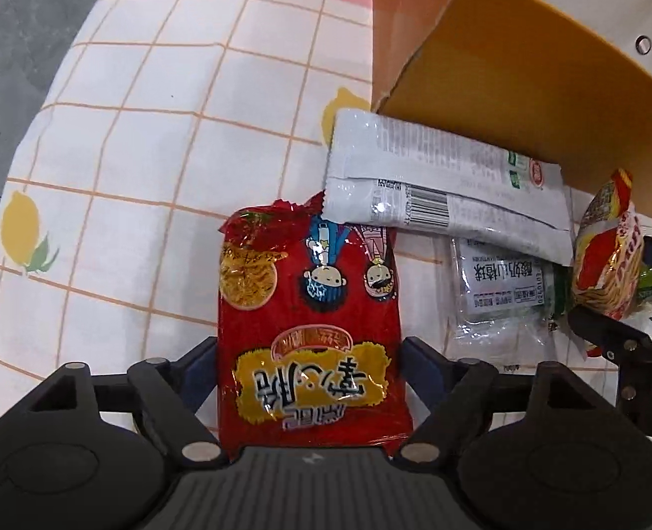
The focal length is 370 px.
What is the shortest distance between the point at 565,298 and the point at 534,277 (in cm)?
2.7

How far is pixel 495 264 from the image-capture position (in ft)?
0.569

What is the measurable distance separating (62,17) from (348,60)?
0.860 m

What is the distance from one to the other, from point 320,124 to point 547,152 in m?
0.132

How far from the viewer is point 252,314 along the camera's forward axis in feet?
0.456

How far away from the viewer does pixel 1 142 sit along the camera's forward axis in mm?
504

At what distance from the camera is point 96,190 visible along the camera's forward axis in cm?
16.0

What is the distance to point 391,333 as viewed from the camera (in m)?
0.152

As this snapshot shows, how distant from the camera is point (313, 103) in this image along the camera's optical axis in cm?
18.8

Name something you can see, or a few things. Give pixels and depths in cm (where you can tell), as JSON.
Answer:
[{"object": "white packet", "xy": [441, 187], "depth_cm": 16.3}, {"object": "clear packet", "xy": [500, 291]}, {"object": "red noodle-snack bag", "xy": [311, 336], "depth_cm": 14.2}, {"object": "cloth", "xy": [191, 87], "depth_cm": 17.6}]

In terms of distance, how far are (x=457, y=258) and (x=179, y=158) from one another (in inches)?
5.67

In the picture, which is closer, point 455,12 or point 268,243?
point 455,12

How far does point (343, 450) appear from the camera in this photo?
0.205 ft

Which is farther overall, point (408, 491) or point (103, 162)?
point (103, 162)

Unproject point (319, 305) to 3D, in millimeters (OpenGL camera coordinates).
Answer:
(-2, -16, -145)

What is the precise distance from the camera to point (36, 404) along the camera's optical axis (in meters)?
0.062

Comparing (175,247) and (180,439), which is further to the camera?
(175,247)

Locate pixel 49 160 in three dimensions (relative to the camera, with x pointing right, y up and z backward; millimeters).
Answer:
(-151, 57, -157)
